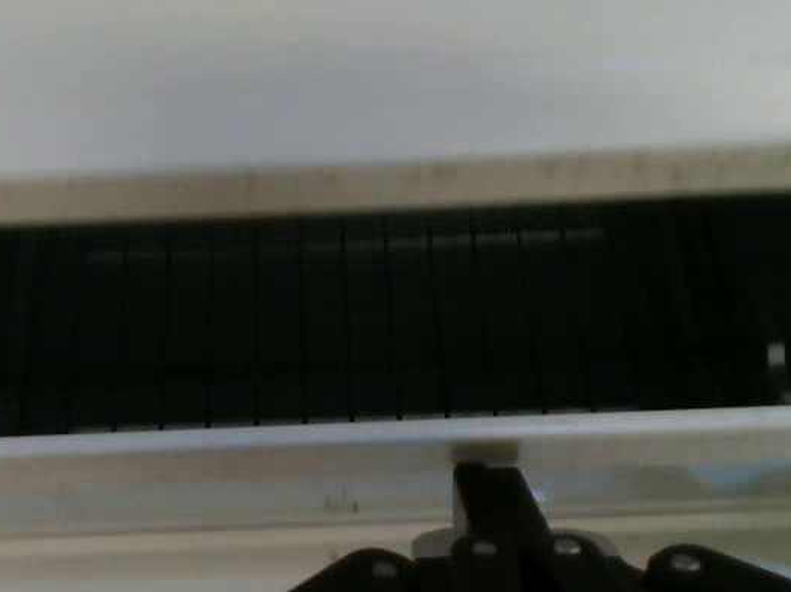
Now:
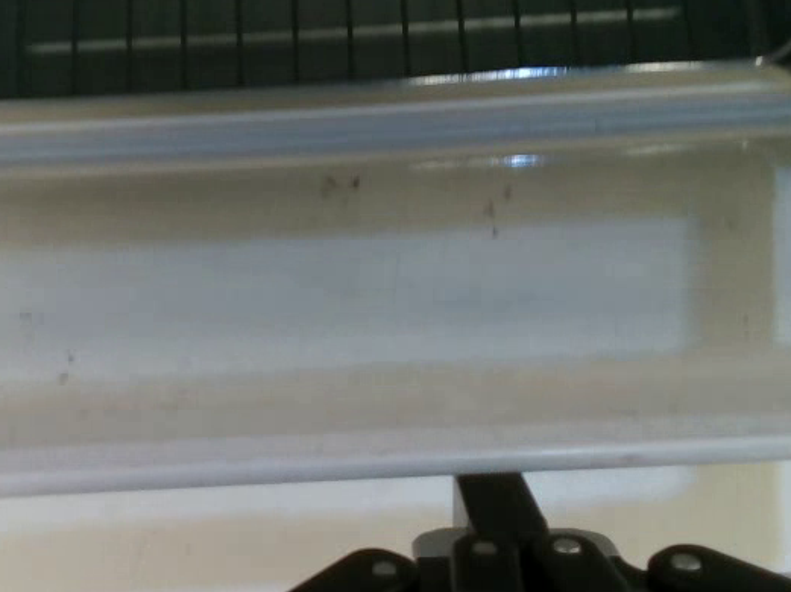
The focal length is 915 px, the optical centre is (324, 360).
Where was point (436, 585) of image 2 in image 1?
on the gripper
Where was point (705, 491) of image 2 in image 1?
out of view
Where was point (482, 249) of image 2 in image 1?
out of view
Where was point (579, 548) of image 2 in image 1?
on the gripper
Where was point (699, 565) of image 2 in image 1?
on the gripper
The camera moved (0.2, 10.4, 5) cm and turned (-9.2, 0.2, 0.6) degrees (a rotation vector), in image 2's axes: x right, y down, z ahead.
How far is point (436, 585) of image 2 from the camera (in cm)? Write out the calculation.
In image 1: it moves with the camera, so can't triangulate
Depth ≈ 13.4 cm
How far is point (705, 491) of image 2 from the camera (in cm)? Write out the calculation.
In image 1: out of view, so can't triangulate
Depth ≈ 37.7 cm
